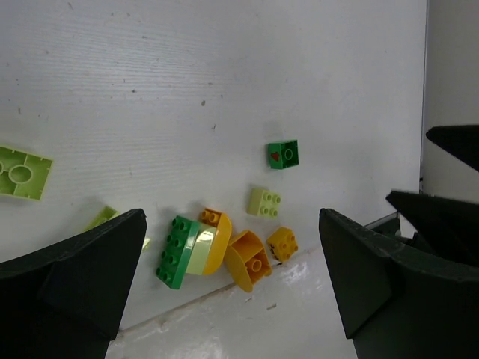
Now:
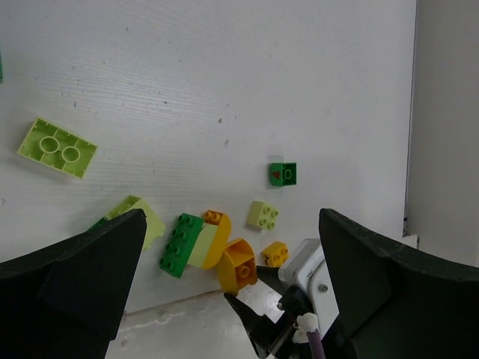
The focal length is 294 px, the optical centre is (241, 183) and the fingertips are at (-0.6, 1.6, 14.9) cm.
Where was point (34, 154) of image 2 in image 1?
out of view
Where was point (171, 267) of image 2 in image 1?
[168, 278]
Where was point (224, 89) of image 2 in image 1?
[203, 65]
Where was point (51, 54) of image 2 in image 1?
out of view
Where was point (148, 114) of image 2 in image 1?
[114, 108]
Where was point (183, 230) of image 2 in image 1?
[178, 237]
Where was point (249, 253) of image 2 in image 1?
[258, 244]
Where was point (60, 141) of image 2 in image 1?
[5, 160]
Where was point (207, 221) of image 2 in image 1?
[205, 221]
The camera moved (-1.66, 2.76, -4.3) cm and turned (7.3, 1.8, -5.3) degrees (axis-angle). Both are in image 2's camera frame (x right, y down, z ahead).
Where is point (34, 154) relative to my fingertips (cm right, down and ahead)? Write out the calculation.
In image 1: out of view, so can't triangulate
Estimated depth ≈ 21.8 cm
Right of the camera ≈ -15.6 cm
Down from the camera ≈ -2.2 cm
Offset = (right, down, depth) - fingertips = (-15.6, -2.2, 21.8) - (-0.6, 1.6, 14.9) = (-15.0, -3.8, 6.9) cm
Is that point where the fingertips would close? no
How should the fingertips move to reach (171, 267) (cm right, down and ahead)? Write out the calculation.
In image 1: (168, 278)
Lens distortion: small
Without the rotation = (168, 278) rotated by (-7.3, -1.8, 5.3) degrees = (143, 314)
Shift in y = 314 - 267 = 47 px
Pixels from centre = 314 - 183 = 131 px
Depth = (focal length · move down - pixels from centre · move ahead) / shift = (294 · 2.76 - 131 · (-4.3)) / 47 = (811.44 - (-563.3)) / 47 = 1374.74 / 47 = 29.2 cm
Right of the camera = (x - centre x) · depth / focal length = (171 - 241) · 29.2 / 294 = -7.0 cm
Down from the camera = (y - centre y) · depth / focal length = (267 - 183) · 29.2 / 294 = 8.3 cm
Offset = (right, down, depth) - fingertips = (-7.0, 8.3, 29.2) - (-0.6, 1.6, 14.9) = (-6.4, 6.7, 14.3) cm
Is that point where the fingertips would close? no
